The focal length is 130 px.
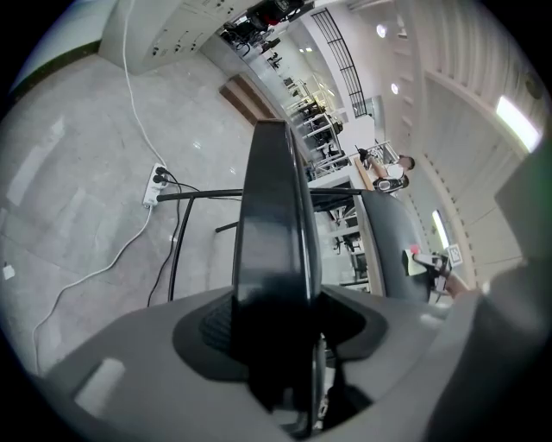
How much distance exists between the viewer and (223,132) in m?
0.865

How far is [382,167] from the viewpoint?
1198mm

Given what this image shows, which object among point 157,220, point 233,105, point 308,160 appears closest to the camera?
point 157,220

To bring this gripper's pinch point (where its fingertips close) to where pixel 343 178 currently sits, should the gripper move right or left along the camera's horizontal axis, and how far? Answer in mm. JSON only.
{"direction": "right", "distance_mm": 301}

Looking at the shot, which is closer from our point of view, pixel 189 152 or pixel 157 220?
pixel 157 220

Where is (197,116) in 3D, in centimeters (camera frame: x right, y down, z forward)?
(-56.0, -72.7, 67.6)

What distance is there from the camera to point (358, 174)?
521 millimetres

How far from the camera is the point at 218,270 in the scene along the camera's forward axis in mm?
615

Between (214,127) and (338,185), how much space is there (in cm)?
94.9

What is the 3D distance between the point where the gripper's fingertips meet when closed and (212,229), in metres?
0.643

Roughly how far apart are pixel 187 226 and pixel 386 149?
3296 millimetres

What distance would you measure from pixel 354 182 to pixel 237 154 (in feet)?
2.878

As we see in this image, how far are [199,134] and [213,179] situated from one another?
339 millimetres

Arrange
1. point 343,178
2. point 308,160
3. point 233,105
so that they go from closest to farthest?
point 343,178 < point 233,105 < point 308,160

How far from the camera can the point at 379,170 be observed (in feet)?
3.957

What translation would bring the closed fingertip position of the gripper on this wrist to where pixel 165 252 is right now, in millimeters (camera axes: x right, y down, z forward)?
(-462, 71, 309)

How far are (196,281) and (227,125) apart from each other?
45.46 inches

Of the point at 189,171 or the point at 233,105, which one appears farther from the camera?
the point at 233,105

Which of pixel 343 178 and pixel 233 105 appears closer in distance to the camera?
pixel 343 178

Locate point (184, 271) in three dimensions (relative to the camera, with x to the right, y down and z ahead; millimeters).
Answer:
(-405, 214, 469)

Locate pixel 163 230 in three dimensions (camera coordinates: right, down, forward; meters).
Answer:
(-0.471, 0.035, 0.432)

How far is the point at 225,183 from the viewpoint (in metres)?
0.794

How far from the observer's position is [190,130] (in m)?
0.618

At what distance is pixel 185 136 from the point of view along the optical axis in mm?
588

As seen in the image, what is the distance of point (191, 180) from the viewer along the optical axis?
591mm

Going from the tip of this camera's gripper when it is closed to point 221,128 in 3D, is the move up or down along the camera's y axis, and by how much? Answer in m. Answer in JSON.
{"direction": "up", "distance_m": 0.787}

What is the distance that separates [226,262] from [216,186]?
441 millimetres
